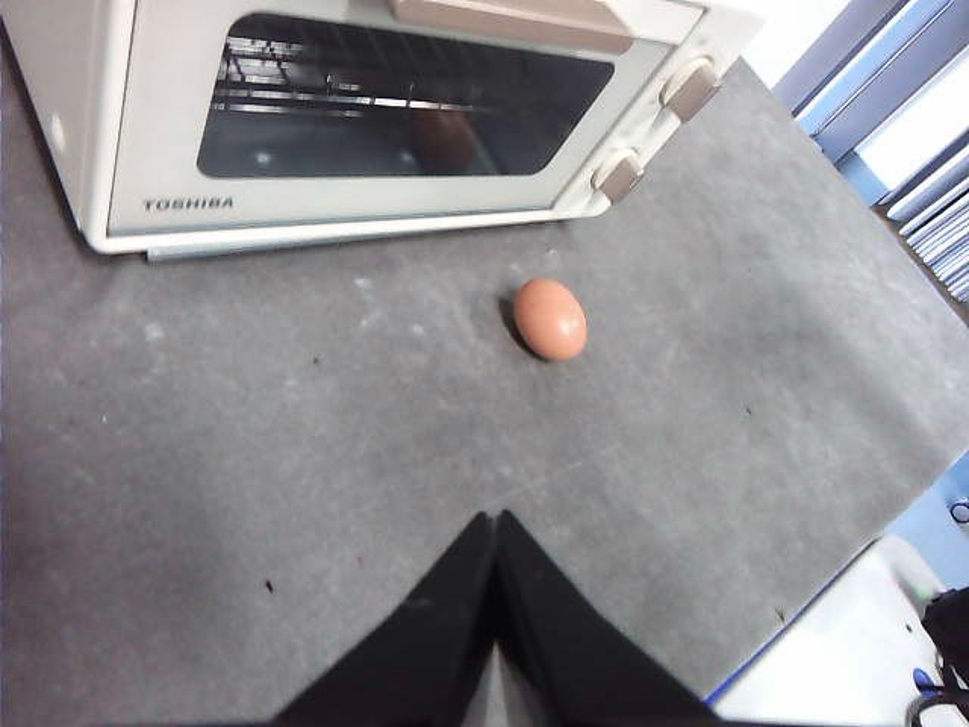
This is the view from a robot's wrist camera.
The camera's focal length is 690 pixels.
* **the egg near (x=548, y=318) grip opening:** 5 centimeters
